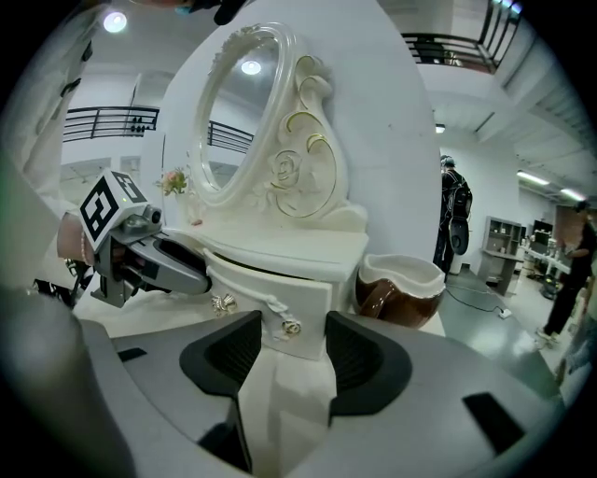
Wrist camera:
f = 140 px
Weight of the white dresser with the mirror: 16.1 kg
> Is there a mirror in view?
Yes, an oval one.
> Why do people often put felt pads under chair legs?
Felt pads help keep the chair from scratching the floor and make it quieter to move.
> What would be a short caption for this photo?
Robot gripper facing an ornate white vanity
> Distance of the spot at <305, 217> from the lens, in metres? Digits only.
0.221
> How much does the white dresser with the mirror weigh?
The white dresser weighs 16.1 kg.
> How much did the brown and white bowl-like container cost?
I can't tell its price from a photo.
